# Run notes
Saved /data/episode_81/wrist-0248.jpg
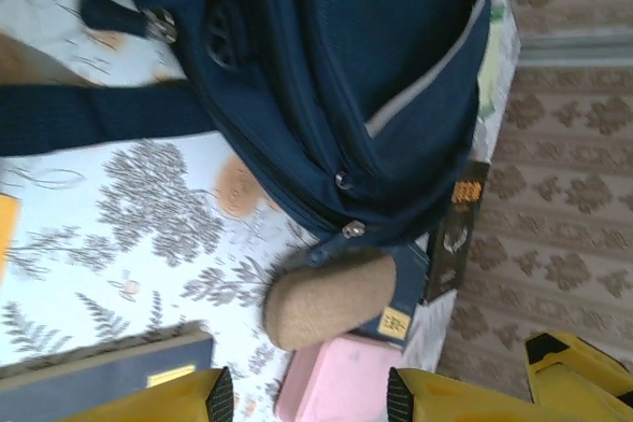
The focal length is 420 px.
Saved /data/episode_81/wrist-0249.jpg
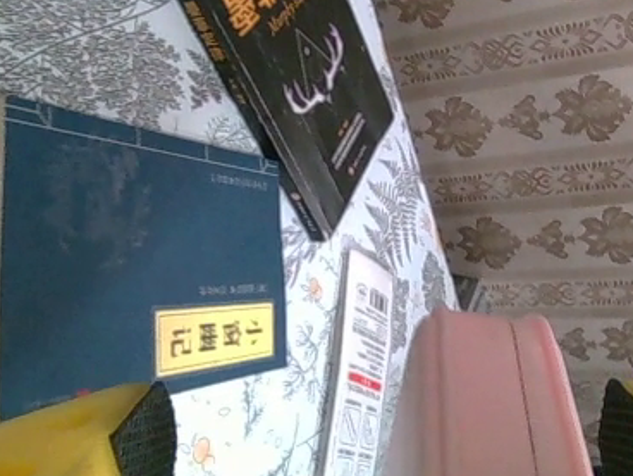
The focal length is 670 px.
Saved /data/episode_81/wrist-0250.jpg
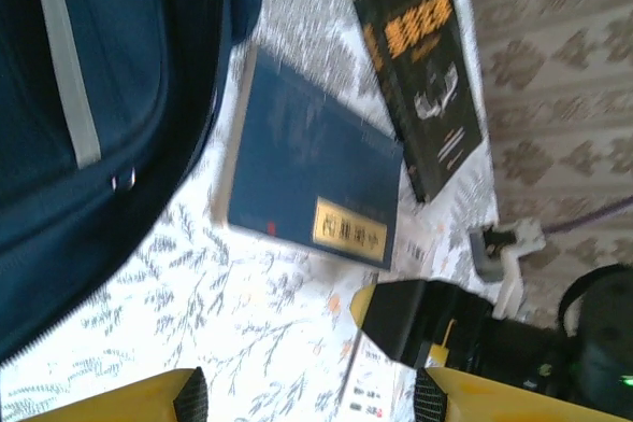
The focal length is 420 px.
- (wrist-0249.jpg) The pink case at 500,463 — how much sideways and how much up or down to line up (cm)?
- 1.8 centimeters right, 1.6 centimeters down
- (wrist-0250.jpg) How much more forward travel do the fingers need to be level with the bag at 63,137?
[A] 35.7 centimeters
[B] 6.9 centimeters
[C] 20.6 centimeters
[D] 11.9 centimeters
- B
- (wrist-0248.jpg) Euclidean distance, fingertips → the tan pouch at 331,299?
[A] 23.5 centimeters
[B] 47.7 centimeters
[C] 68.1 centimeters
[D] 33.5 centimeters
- A
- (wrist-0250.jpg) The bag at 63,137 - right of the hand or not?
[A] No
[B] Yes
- A
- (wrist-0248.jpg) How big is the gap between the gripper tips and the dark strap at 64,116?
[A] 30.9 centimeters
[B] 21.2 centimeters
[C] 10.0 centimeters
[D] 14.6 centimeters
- D
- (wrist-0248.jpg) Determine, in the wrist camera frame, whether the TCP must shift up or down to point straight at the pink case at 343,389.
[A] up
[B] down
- B
